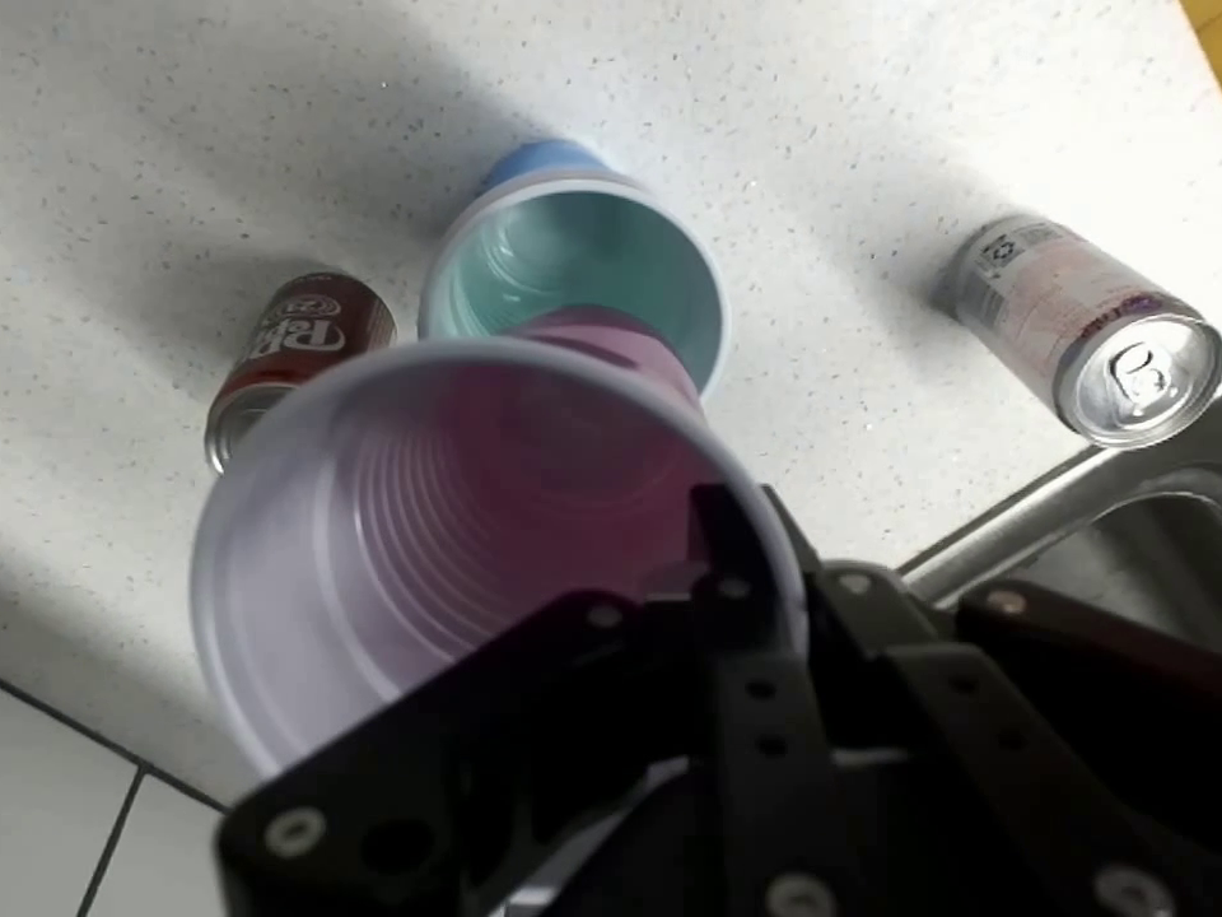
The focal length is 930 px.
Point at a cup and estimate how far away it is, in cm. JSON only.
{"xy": [564, 240], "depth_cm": 37.7}
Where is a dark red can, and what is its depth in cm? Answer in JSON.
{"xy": [326, 322], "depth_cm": 35.5}
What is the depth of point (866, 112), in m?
0.38
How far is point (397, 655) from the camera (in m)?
0.19
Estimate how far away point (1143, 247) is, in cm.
41.5
